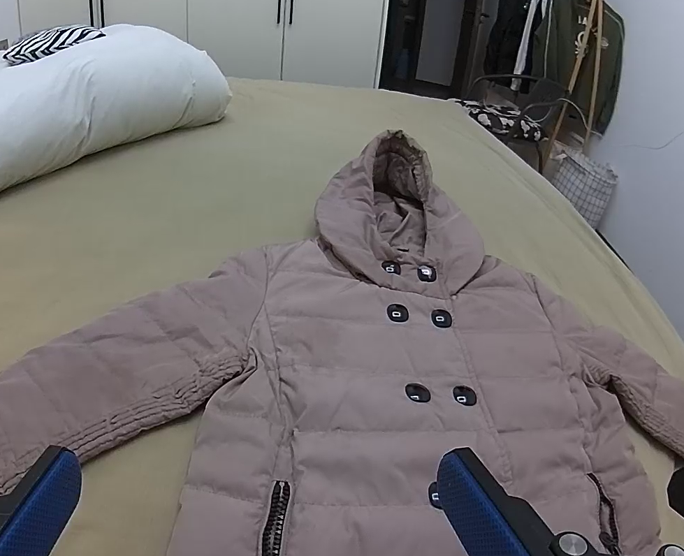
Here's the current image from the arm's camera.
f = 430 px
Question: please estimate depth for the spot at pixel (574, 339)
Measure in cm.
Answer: 47.6

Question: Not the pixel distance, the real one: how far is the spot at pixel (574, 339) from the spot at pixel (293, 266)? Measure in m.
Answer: 0.359

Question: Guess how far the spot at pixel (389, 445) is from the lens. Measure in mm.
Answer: 320

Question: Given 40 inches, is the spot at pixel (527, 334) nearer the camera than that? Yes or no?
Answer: yes

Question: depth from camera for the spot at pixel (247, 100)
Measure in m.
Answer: 1.185

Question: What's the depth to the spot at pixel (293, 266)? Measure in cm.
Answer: 50.3

